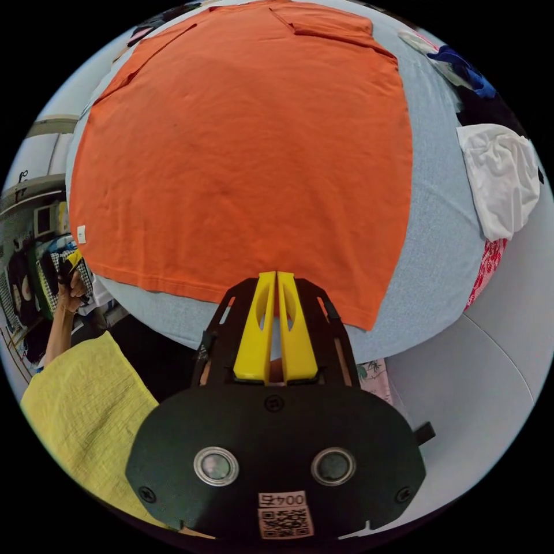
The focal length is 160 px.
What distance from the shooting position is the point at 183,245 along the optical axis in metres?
0.200

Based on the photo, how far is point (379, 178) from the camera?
6.03 inches

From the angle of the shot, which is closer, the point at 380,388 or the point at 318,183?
the point at 318,183

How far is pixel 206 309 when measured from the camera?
241mm

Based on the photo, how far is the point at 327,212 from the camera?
17.7 cm

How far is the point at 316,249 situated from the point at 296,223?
4.0cm

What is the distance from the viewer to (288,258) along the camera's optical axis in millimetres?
201

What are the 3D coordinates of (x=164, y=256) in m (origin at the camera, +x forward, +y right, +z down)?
(0.207, -0.173, -0.039)

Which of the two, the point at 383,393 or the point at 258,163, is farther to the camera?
the point at 383,393

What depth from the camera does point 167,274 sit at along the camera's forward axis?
8.59 inches

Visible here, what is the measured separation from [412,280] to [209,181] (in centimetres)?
32.7

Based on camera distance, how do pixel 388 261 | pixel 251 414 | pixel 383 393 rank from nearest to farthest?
pixel 251 414 → pixel 388 261 → pixel 383 393

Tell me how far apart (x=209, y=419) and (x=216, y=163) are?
9.20 inches

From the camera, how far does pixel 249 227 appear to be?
0.189 meters

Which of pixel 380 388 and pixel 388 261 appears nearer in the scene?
pixel 388 261

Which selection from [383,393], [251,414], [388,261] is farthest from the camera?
[383,393]

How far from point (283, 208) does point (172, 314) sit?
25.4cm

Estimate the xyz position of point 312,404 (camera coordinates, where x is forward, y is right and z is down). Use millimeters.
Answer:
(45, 12, 42)

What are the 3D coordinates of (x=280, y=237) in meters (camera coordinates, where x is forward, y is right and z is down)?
(0.192, 0.002, -0.055)

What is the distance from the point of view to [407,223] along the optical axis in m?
0.167

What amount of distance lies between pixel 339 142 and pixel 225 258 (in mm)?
207

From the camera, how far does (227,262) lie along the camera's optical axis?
20.7 centimetres

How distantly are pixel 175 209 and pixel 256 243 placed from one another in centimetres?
12.7
